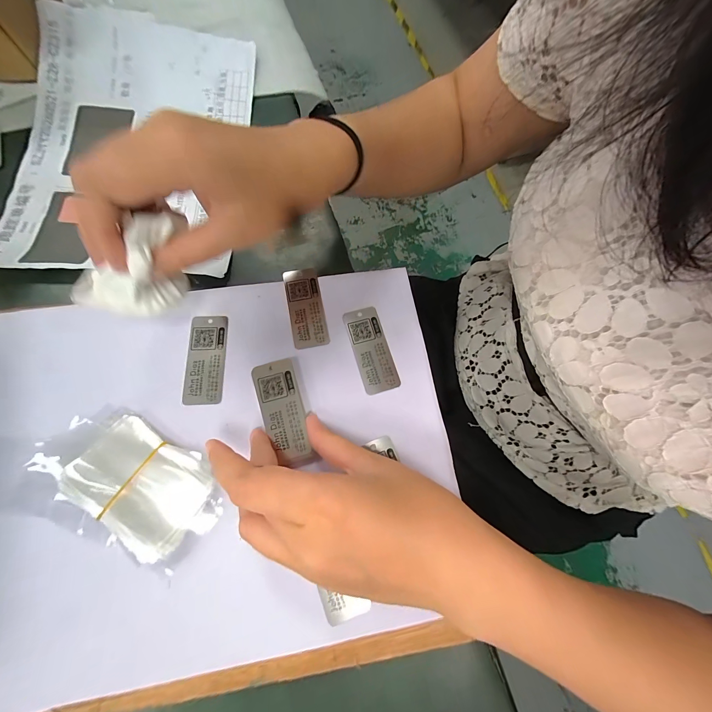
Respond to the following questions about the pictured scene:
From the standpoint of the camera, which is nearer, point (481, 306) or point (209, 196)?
point (209, 196)

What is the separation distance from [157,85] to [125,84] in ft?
0.102

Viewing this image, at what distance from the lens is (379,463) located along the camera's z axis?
0.177 meters

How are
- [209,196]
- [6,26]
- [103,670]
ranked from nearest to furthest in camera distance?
[209,196], [103,670], [6,26]

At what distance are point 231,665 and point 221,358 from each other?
18.9cm

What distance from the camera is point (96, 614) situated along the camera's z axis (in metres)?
0.193

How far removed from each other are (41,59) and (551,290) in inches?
20.27

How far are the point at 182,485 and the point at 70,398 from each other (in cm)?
10.7

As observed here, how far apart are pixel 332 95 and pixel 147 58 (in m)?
1.316

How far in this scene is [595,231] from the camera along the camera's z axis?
178mm

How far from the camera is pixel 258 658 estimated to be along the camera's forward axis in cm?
18.2

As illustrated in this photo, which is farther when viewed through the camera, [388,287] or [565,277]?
[388,287]

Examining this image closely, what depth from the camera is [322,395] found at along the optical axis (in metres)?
0.230

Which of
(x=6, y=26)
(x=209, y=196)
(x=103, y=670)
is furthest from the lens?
(x=6, y=26)

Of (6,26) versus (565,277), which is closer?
(565,277)

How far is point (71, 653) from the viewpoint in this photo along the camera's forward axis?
0.601 ft

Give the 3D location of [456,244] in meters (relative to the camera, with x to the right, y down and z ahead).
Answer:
(0.386, -0.426, 1.184)

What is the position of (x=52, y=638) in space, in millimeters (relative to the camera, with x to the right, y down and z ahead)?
(-184, 171, 188)

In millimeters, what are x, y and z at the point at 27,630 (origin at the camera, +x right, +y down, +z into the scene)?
(-202, 169, 190)

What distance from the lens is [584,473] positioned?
30.5cm

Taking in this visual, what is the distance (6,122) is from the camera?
304mm

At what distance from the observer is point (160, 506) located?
0.193 meters

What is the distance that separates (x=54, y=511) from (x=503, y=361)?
0.383 metres
